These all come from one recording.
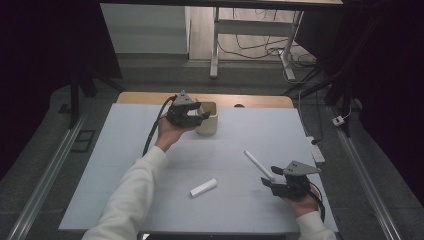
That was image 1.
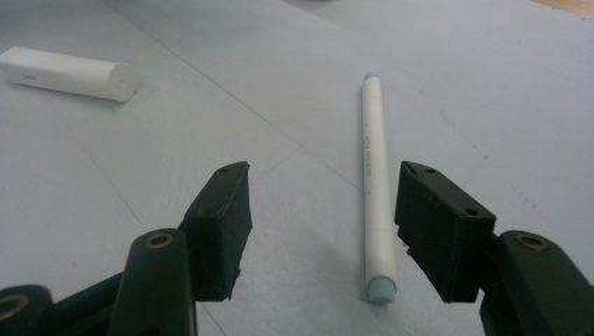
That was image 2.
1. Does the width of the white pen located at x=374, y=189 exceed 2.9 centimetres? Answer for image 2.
No.
